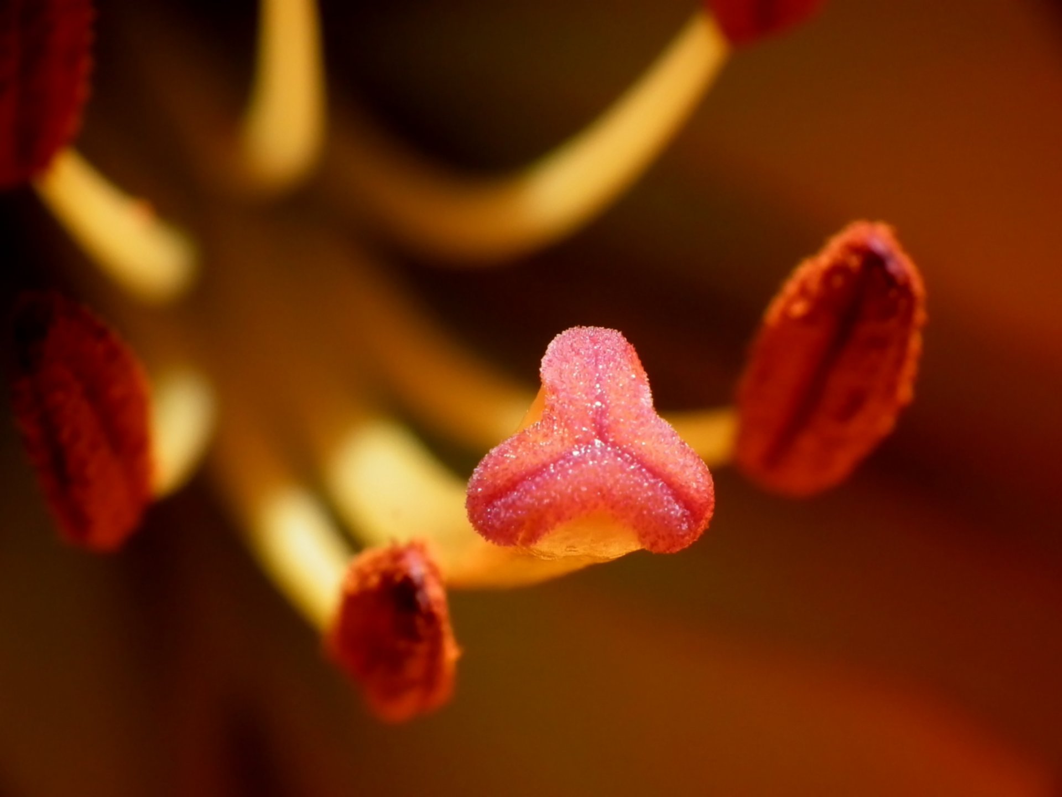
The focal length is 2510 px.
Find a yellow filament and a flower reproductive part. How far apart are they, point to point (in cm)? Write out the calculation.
Yellow filament: pixel (547, 180), depth ~ 9.0 cm
Flower reproductive part: pixel (832, 363), depth ~ 8.1 cm
Offset in the image plane ~ 1.1 cm
Depth offset = 9.0 - 8.1 = 0.9 cm
Total distance = sqrt(offset in the image plane**2 + depth offset**2) = sqrt(1.1**2 + 0.9**2) = 1.4 cm
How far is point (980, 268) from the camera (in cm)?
9.1
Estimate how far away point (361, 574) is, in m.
0.076
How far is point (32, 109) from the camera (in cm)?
7.8
